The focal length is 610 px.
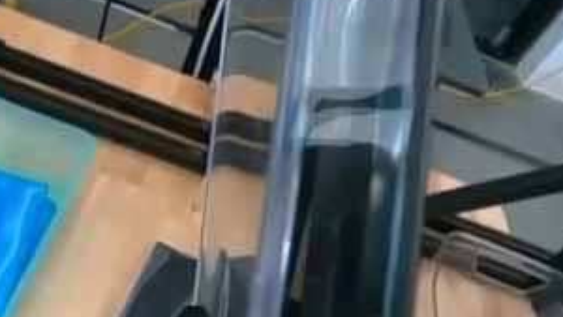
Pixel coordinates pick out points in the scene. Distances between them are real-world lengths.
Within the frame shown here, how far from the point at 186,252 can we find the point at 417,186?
53.0 centimetres

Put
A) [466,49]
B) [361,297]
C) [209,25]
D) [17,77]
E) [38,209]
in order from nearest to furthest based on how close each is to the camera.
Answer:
[361,297]
[38,209]
[17,77]
[209,25]
[466,49]

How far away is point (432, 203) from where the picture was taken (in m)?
0.70

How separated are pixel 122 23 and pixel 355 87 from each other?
2.57 metres

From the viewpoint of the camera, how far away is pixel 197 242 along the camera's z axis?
0.60 meters

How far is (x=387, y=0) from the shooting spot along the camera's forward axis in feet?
0.25

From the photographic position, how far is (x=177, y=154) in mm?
669

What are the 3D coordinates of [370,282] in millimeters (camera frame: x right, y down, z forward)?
(9, 13, 65)

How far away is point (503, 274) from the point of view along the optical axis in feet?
2.43

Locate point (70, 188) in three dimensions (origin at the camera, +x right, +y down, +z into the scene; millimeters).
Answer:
(-197, 27, 547)

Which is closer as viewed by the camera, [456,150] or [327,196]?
[327,196]

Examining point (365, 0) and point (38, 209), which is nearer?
point (365, 0)

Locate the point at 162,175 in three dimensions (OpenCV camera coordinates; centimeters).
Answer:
(-12.9, 1.8, 65.0)

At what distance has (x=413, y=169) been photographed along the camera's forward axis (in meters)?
0.07

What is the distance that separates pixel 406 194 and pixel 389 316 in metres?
0.01

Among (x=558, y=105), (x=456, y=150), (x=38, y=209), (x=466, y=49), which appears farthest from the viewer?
(x=558, y=105)

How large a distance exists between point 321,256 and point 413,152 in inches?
0.60

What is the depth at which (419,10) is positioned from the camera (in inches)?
2.97

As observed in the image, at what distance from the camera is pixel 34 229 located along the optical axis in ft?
1.63

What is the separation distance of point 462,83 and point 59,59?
606 millimetres

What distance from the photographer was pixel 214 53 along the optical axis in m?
0.90

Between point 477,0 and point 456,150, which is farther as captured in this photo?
point 477,0

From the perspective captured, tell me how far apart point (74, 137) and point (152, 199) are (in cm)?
11.2
